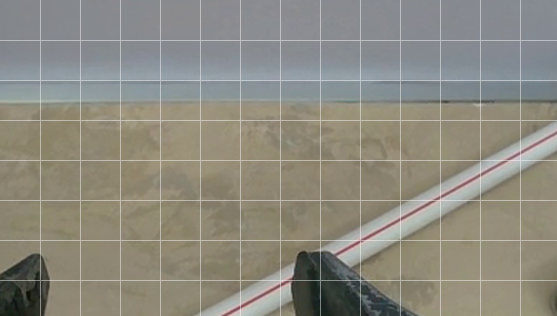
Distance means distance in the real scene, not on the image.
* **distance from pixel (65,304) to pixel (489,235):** 36.3 cm
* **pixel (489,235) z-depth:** 56.7 cm
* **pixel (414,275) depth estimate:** 53.3 cm
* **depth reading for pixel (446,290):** 53.2 cm
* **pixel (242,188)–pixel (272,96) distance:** 10.3 cm
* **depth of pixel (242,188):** 54.2 cm
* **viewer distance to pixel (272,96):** 59.6 cm
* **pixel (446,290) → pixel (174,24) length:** 31.8 cm
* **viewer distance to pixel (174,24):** 52.9 cm
